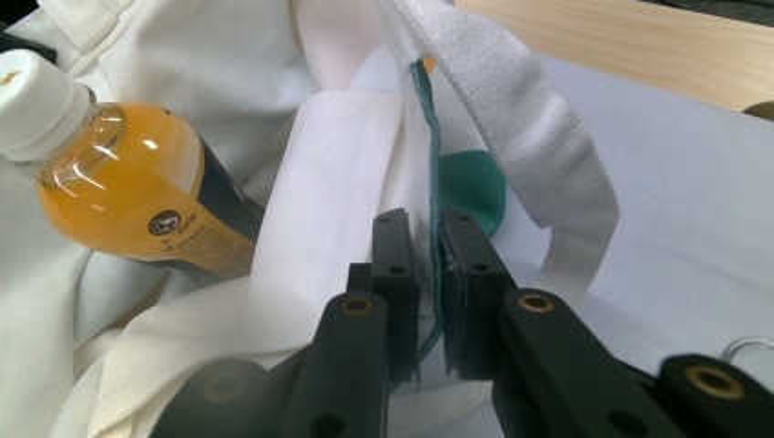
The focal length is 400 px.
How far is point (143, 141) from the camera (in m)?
0.135
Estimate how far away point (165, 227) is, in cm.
14.5
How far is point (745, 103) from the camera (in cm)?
25.6
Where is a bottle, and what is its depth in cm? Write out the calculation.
Location: (143, 199)
Edges: (89, 245), (149, 106)
Apparent size = √((149 − 89)² + (245 − 106)²) = 151 px
True size ≈ 5.4 cm
Depth = focal length × true size ÷ apparent size = 400 × 5.4 ÷ 151 = 14.3 cm
